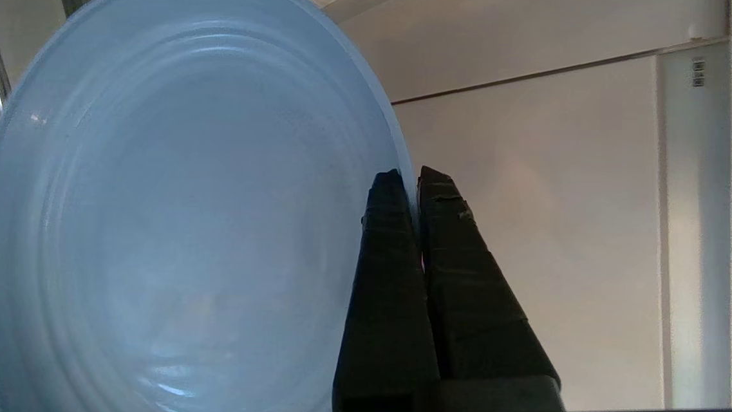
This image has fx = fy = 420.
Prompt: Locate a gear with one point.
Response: I can't see the gear here.

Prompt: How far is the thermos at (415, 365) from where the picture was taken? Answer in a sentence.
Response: I can't tell, because I don't see any thermos.

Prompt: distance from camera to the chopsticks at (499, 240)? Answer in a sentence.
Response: I'd need a view that shows the chopsticks, and this one doesn't.

